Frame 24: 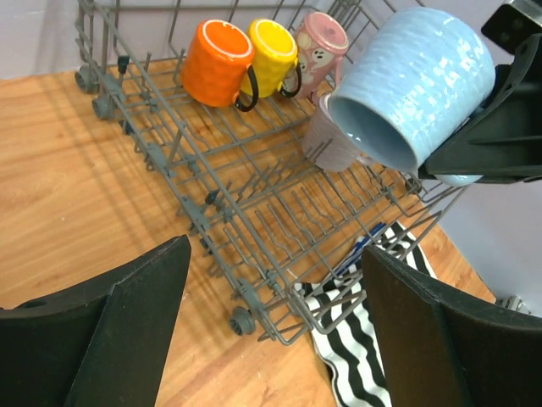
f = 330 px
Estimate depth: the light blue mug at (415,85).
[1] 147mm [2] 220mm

2

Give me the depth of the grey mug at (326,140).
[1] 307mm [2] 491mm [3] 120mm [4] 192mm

2

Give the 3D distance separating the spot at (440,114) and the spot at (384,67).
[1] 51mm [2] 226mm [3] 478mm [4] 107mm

1

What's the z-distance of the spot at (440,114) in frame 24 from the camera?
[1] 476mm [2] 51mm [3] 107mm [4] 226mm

4

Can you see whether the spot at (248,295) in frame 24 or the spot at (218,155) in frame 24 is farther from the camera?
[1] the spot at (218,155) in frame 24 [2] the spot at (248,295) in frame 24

1

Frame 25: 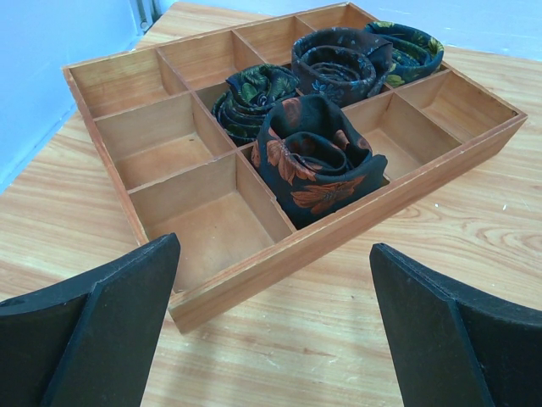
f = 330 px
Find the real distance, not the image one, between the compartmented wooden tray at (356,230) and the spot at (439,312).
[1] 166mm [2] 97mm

1

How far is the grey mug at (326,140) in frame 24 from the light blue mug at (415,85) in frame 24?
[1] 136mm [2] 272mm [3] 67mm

2

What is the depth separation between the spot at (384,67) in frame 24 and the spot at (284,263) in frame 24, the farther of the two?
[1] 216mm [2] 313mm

1

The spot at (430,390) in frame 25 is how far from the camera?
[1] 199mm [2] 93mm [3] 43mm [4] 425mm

2

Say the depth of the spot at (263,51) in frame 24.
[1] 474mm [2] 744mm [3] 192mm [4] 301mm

1

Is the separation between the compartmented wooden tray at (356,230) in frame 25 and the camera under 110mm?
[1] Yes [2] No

2

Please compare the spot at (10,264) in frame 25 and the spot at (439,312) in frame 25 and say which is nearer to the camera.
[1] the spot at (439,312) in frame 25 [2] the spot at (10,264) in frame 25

1

